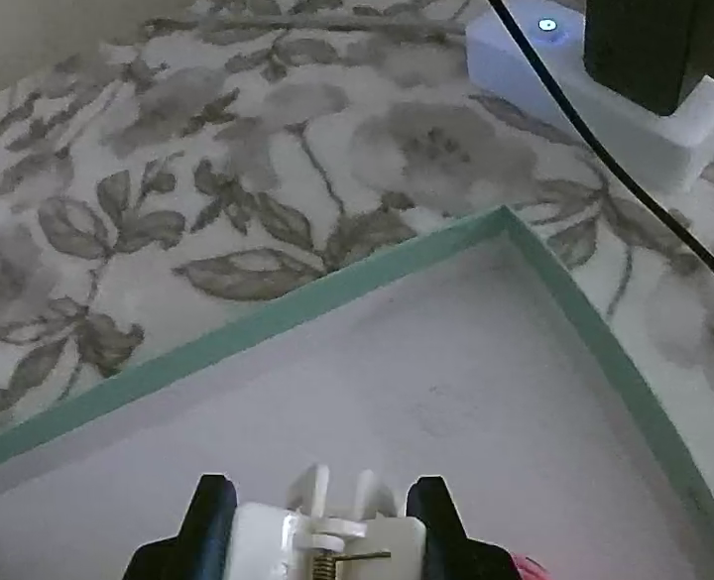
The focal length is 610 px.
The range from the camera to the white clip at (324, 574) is 10 cm.
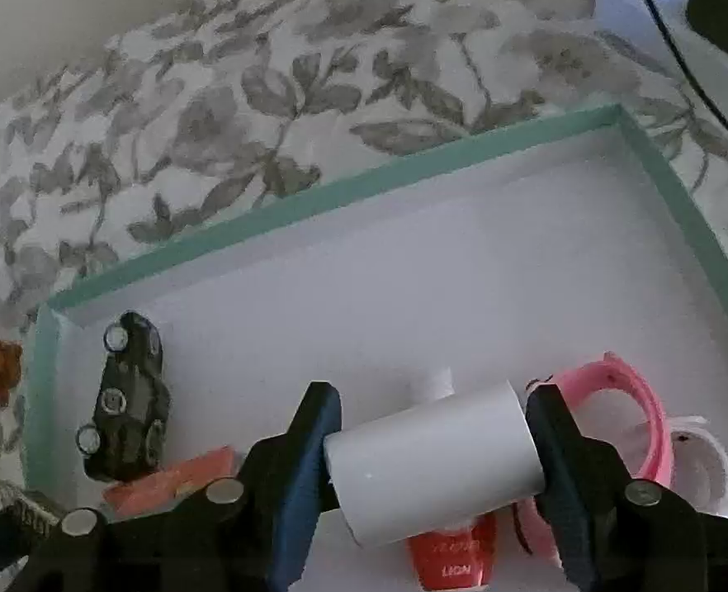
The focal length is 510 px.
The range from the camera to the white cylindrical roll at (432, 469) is 10 cm.
